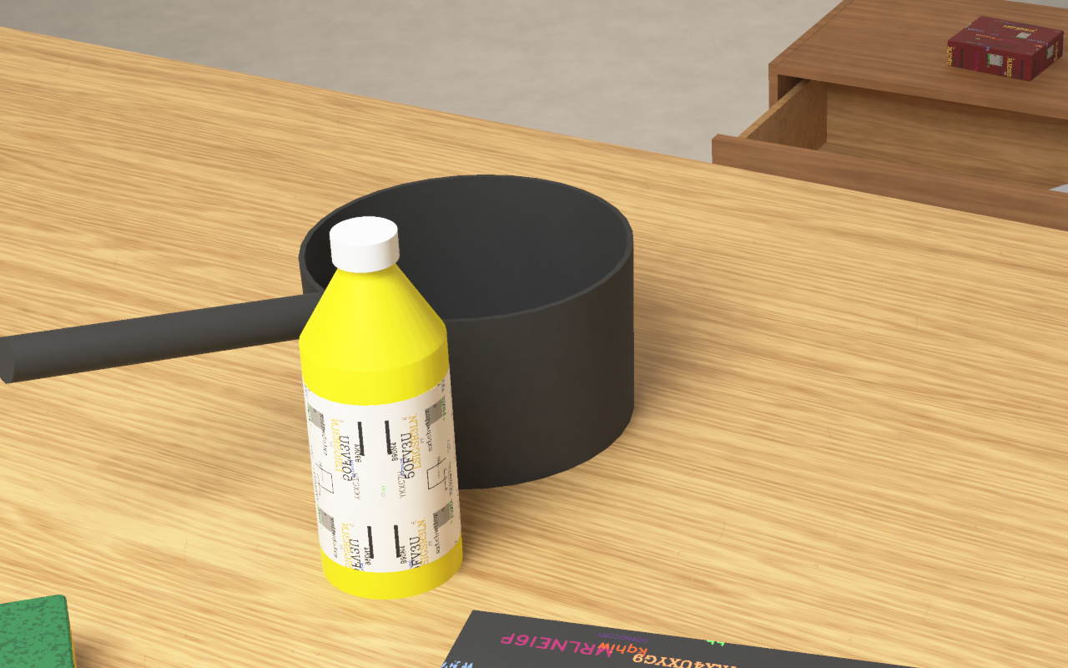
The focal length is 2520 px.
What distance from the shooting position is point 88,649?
114.0 centimetres

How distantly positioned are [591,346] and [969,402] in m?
0.208

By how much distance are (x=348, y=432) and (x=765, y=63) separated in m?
2.859

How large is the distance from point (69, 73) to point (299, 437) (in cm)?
56.1

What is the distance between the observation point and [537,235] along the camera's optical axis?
135.4 cm

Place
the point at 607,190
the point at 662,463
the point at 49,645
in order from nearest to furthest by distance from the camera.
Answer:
1. the point at 49,645
2. the point at 662,463
3. the point at 607,190

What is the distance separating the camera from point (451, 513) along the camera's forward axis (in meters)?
1.166

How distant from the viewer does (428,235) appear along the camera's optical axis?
1358 mm

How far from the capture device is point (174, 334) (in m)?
1.181

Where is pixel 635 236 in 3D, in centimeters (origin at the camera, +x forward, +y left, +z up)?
(149.1, -6.0, 5.8)

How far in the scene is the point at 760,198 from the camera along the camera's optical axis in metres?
1.530

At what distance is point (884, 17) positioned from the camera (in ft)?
8.114

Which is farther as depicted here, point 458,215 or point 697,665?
point 458,215

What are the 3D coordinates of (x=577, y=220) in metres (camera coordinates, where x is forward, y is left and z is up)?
(1.333, -0.023, 0.060)

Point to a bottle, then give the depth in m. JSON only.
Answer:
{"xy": [380, 423], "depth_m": 1.120}

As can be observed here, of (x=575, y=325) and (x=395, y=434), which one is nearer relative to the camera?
(x=395, y=434)

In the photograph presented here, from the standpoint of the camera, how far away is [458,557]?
1182 millimetres

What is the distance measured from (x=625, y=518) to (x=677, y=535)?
1.17 inches
